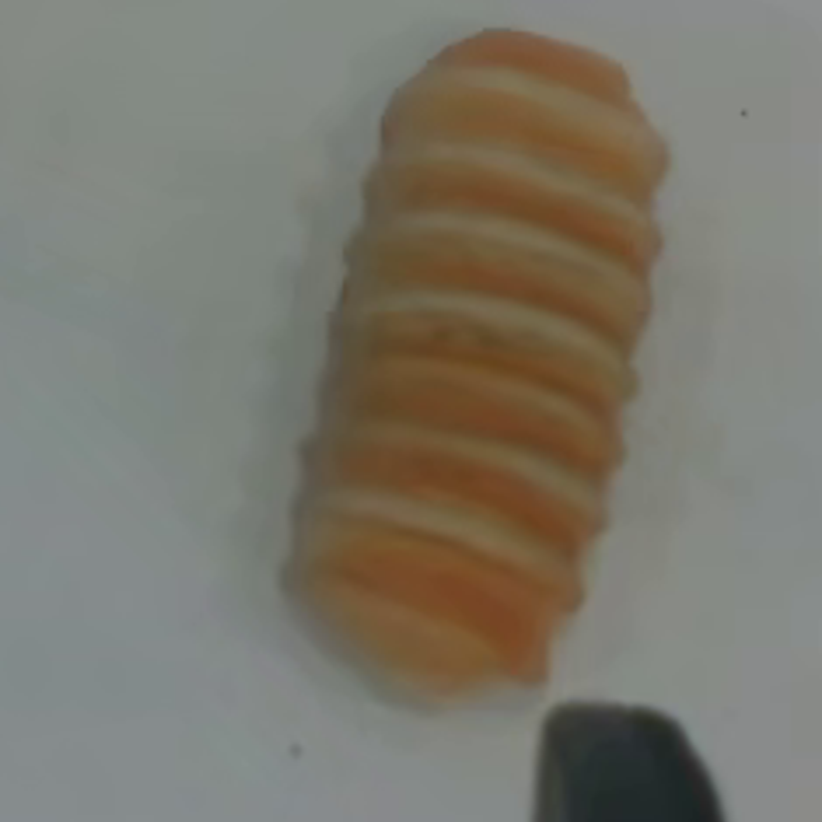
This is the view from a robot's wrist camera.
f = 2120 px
Q1. Find the depth of the bread seen at [466, 452]. Roughly is fine. Say it as you would aloud.
A1. Forty-one centimetres

Q2. I need the width of the bread seen at [466, 452]. Roughly is fine. Say it as you would aloud.
A2. Six centimetres

